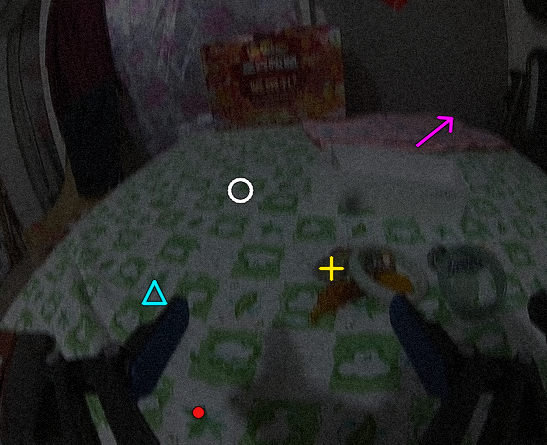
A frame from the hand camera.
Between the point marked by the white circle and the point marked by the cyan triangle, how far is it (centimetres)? 19.0 cm.
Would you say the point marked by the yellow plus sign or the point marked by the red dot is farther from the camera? The point marked by the yellow plus sign.
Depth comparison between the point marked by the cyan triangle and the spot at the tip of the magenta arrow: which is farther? The spot at the tip of the magenta arrow.
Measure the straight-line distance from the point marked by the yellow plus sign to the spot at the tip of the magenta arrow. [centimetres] 81.7 cm.
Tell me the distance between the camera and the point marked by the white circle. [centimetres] 34.6 cm.
